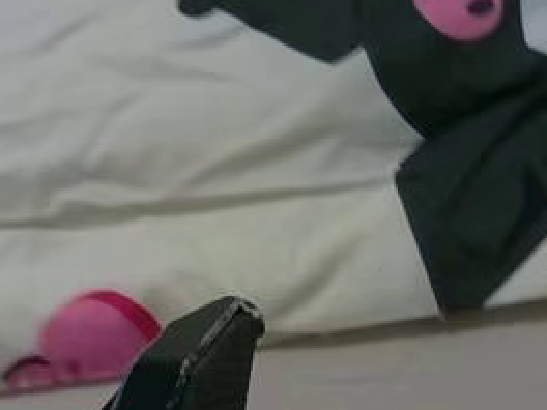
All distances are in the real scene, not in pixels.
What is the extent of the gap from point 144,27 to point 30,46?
0.048 m

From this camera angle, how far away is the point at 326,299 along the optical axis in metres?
0.341

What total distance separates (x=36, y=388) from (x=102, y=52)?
5.61 inches

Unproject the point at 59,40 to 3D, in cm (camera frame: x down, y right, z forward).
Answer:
(-6.7, -8.6, 37.2)

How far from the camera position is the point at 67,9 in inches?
14.95

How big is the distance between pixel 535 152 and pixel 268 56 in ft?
0.382

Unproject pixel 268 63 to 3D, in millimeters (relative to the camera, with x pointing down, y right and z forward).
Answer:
(-58, -1, 354)

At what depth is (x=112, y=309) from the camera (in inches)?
13.99

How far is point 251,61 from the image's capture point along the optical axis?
1.166 feet

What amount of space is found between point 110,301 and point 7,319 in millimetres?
42

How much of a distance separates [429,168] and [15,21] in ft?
0.607

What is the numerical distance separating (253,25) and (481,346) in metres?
0.164

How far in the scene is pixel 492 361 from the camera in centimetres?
33.7

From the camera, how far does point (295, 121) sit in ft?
1.134

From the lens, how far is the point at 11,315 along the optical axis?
1.183 ft

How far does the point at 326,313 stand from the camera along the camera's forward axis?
0.342m

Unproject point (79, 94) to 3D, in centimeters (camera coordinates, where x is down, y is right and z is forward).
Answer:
(-4.4, -7.6, 36.1)

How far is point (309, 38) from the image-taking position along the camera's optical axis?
1.175 feet
